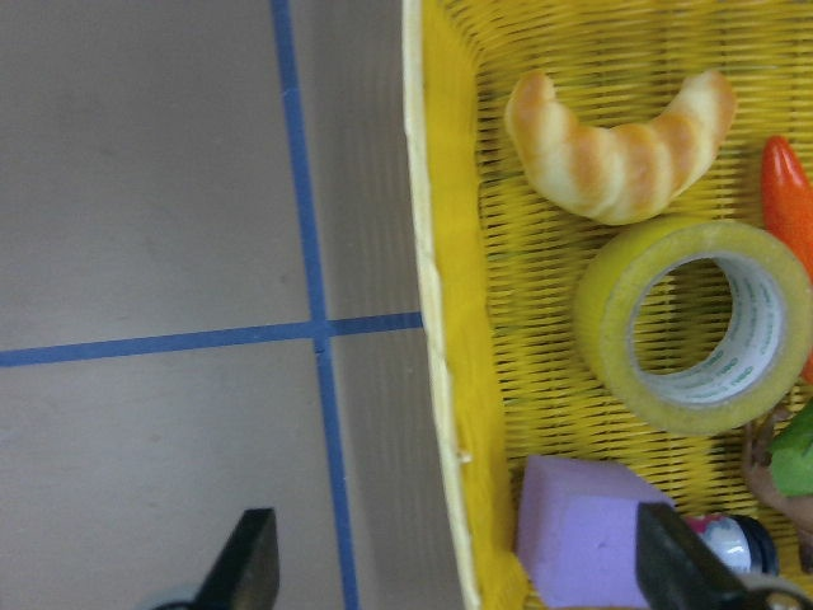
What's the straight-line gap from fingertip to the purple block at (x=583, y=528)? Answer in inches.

Roughly 6.6 in.

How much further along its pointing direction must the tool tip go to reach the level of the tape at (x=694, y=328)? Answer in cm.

It's 19.5 cm.

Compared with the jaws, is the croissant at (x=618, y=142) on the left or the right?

Right.

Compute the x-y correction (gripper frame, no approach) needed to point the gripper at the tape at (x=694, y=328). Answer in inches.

Shift 6.1 in to the right and 1.0 in up.

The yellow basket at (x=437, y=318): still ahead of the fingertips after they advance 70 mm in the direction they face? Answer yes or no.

Yes

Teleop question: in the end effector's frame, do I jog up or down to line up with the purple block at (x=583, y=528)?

Shift down.

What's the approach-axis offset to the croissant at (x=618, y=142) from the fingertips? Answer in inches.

It's 5.8 in.

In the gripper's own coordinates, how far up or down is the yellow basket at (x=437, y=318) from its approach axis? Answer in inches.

Go 1.6 in up.

